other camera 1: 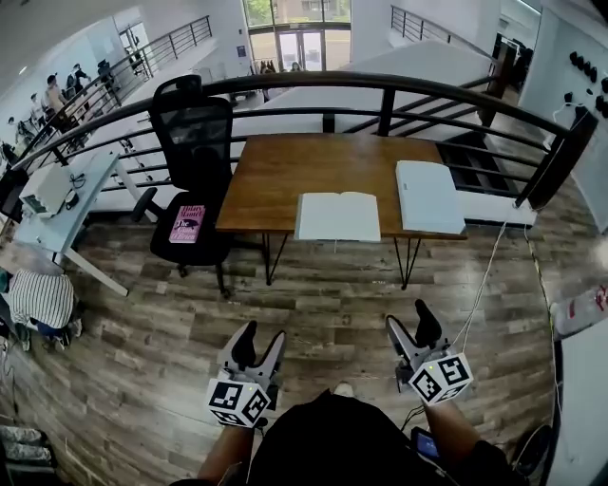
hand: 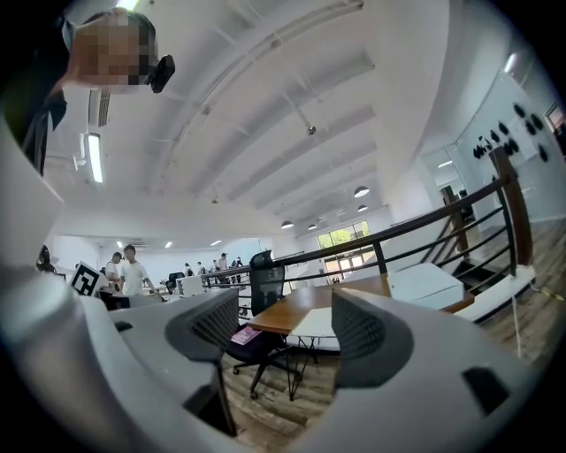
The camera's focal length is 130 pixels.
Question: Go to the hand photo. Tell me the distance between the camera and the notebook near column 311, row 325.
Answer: 0.46 m.

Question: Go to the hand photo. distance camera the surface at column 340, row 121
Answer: 2.69 m.

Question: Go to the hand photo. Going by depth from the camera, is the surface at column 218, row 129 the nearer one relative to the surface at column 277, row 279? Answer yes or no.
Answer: No.

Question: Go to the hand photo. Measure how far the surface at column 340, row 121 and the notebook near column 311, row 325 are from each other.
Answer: 3.95 m.

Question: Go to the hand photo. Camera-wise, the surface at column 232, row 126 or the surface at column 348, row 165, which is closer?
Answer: The surface at column 232, row 126.

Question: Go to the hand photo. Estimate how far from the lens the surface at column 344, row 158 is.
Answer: 3.96 m.

